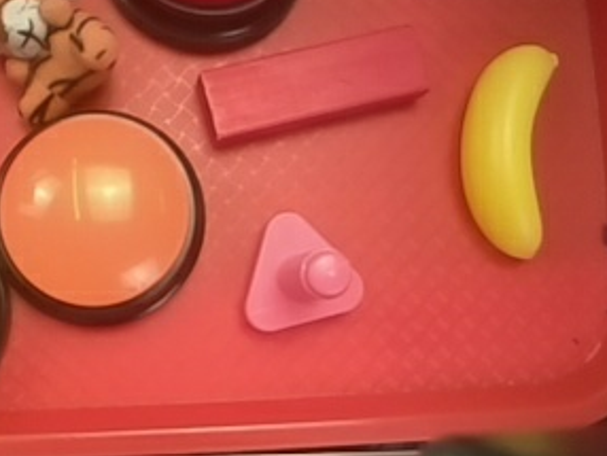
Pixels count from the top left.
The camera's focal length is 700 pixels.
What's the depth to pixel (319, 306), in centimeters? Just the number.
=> 28.9
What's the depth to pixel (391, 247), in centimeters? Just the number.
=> 31.3
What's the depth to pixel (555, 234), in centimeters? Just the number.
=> 33.1
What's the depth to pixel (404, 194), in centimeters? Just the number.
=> 31.8
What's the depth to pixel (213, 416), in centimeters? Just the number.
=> 27.9
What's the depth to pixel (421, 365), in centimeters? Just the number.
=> 30.9
